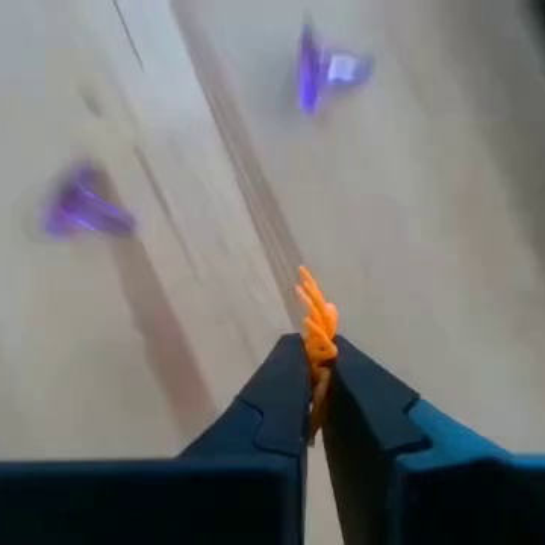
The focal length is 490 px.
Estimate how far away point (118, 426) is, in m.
0.150
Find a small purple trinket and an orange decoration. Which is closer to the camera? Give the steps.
Small purple trinket: at (84, 212), depth: about 15.2 cm
Orange decoration: at (321, 338), depth: about 10.5 cm
Compare the depths: 10.5 < 15.2
Answer: orange decoration
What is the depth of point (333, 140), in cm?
14.5
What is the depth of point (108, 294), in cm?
15.1
